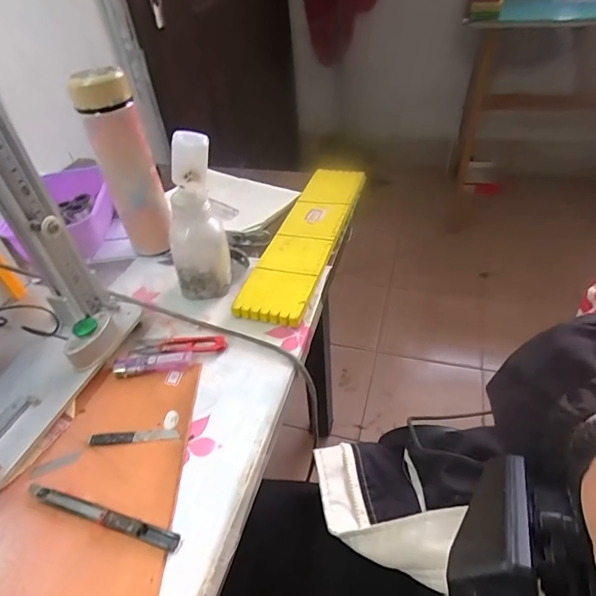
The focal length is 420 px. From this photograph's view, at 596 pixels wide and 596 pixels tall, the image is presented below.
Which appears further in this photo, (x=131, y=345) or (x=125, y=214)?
(x=125, y=214)

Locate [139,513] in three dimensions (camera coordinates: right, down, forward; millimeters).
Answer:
(-121, 166, 323)

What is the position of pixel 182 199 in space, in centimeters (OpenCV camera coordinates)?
(-11.8, -10.1, 43.0)

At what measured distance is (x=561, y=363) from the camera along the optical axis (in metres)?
0.203

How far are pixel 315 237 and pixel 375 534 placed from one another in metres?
0.353

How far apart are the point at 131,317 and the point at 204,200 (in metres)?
0.151

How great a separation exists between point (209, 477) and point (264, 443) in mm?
53

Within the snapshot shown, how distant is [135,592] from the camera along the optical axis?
284 mm

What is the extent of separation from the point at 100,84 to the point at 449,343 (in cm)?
143.9

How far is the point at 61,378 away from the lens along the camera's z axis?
39.9 centimetres

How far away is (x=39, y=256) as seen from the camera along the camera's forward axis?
395 mm

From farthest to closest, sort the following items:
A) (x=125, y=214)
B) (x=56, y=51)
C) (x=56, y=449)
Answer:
(x=56, y=51) > (x=125, y=214) > (x=56, y=449)

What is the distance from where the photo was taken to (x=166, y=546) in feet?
0.979

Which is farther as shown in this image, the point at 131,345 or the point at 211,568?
the point at 131,345

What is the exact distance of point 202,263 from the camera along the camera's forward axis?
46.9cm

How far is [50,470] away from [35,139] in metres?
1.007

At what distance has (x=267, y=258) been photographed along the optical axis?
1.710ft

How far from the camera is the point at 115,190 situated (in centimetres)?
51.4

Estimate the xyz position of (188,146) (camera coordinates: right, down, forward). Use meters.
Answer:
(-0.101, -0.139, 0.384)

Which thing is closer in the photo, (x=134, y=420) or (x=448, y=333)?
(x=134, y=420)

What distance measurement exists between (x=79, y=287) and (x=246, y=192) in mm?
305

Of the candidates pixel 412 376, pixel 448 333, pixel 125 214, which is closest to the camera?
pixel 125 214

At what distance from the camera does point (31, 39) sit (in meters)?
0.956
